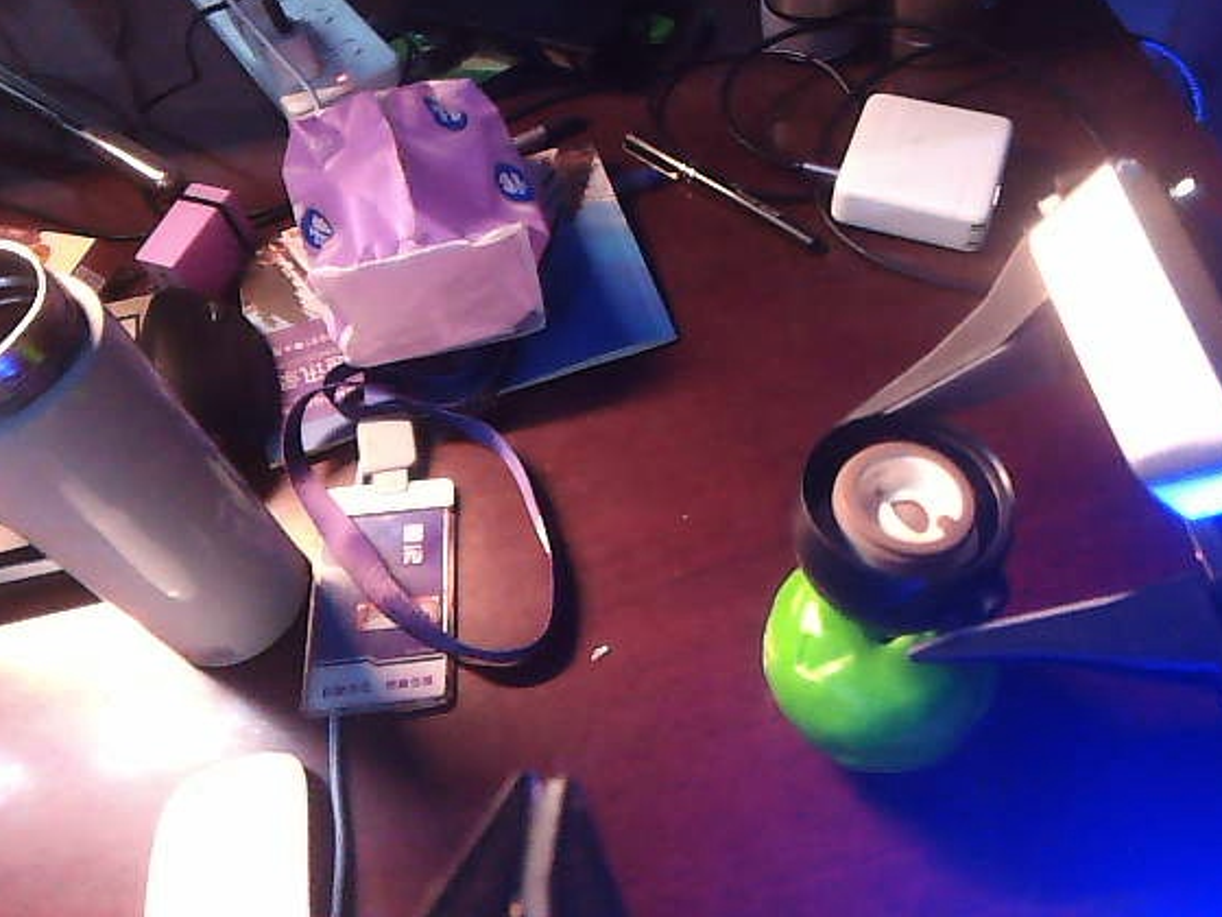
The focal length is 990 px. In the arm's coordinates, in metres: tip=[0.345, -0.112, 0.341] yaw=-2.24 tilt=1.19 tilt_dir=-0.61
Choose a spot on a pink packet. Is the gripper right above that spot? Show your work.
Pink packet: at (415, 221)
Where the gripper would land: below the image
Offset right in the image ≈ -0.120 m
Offset up in the image ≈ 0.299 m
Image right, in the arm's axes = (cos(yaw), sin(yaw)) = (cos(-2.24), sin(-2.24)) = (-0.620, -0.784)
Image up, in the arm's axes = (-sin(yaw), cos(yaw)) = (0.784, -0.620)
Move = offset right × image right + offset up × image up = -0.120 × (-0.620, -0.784) + 0.299 × (0.784, -0.620) = (0.309, -0.091) m
New position = tip + move = (0.345, -0.112) + (0.309, -0.091) = (0.654, -0.203) m
Length of the move = √(0.309² + (-0.091)²) = 0.322 m
Lined up (within 0.02 m)? 0.322 ≥ 0.02, so no
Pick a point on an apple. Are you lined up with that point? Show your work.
Apple: at (873, 688)
Where the gripper would land: below the image
Offset right in the image ≈ 0.054 m
Offset up in the image ≈ 0.101 m
Image right, in the arm's axes = (cos(yaw), sin(yaw)) = (cos(-2.24), sin(-2.24)) = (-0.620, -0.784)
Image up, in the arm's axes = (-sin(yaw), cos(yaw)) = (0.784, -0.620)
Move = offset right × image right + offset up × image up = 0.054 × (-0.620, -0.784) + 0.101 × (0.784, -0.620) = (0.046, -0.105) m
New position = tip + move = (0.345, -0.112) + (0.046, -0.105) = (0.391, -0.217) m
Length of the move = √(0.046² + (-0.105)²) = 0.115 m
Lined up (within 0.02 m)? 0.115 ≥ 0.02, so no
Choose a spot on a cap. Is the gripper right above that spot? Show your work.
Cap: at (906, 511)
Where the gripper would land: below the image
Offset right in the image ≈ 0.064 m
Offset up in the image ≈ 0.131 m
Image right, in the arm's axes = (cos(yaw), sin(yaw)) = (cos(-2.24), sin(-2.24)) = (-0.620, -0.784)
Image up, in the arm's axes = (-sin(yaw), cos(yaw)) = (0.784, -0.620)
Move = offset right × image right + offset up × image up = 0.064 × (-0.620, -0.784) + 0.131 × (0.784, -0.620) = (0.063, -0.131) m
New position = tip + move = (0.345, -0.112) + (0.063, -0.131) = (0.408, -0.243) m
Length of the move = √(0.063² + (-0.131)²) = 0.145 m
Lined up (within 0.02 m)? 0.145 ≥ 0.02, so no
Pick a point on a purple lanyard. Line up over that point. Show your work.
Purple lanyard: at (385, 592)
Where the gripper would land: below the image
Offset right in the image ≈ -0.142 m
Offset up in the image ≈ 0.170 m
Image right, in the arm's axes = (cos(yaw), sin(yaw)) = (cos(-2.24), sin(-2.24)) = (-0.620, -0.784)
Image up, in the arm's axes = (-sin(yaw), cos(yaw)) = (0.784, -0.620)
Move = offset right × image right + offset up × image up = -0.142 × (-0.620, -0.784) + 0.170 × (0.784, -0.620) = (0.221, 0.006) m
New position = tip + move = (0.345, -0.112) + (0.221, 0.006) = (0.566, -0.106) m
Length of the move = √(0.221² + 0.006²) = 0.221 m
Lined up already (within 0.02 m)? 0.221 ≥ 0.02, so no
